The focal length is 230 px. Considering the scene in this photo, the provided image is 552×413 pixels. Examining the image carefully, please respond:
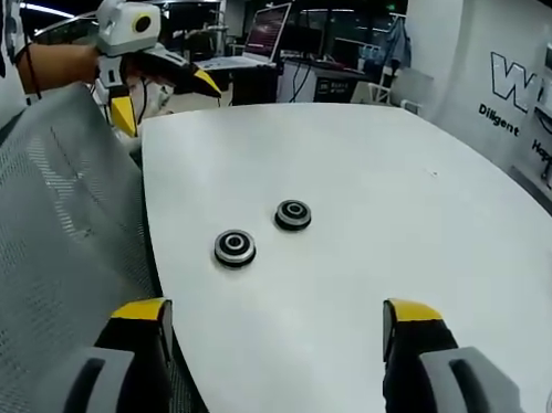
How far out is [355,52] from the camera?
7.943 ft

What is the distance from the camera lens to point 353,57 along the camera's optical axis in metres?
2.426

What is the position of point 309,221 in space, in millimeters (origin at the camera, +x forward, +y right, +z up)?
(285, 41, -18)

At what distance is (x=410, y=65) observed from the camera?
5.871 feet

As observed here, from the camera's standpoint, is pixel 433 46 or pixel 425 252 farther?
pixel 433 46

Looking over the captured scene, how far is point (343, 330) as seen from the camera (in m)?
0.191

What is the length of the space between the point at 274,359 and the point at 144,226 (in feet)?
0.768

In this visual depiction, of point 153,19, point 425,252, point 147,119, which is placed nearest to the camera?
point 153,19

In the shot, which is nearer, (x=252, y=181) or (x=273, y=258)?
(x=273, y=258)

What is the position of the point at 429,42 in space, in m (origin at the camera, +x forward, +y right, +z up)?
(1.497, 1.551, 1.583)

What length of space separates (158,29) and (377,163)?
467mm

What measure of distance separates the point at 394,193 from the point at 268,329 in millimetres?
318

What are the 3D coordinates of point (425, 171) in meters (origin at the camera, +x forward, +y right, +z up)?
(0.473, 0.358, 0.078)

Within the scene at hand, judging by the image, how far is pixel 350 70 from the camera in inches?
80.80

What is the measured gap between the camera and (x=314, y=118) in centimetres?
62.7

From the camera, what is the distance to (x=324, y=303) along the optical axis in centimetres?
21.4

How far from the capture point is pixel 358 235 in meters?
0.291

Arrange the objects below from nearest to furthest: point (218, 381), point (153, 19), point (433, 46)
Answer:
point (218, 381), point (153, 19), point (433, 46)

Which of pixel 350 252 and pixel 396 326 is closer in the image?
pixel 396 326

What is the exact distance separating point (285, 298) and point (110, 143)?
12.44 inches

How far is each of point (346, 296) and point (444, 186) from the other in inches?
15.96

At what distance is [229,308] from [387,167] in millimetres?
419

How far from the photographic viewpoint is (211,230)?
0.887 feet
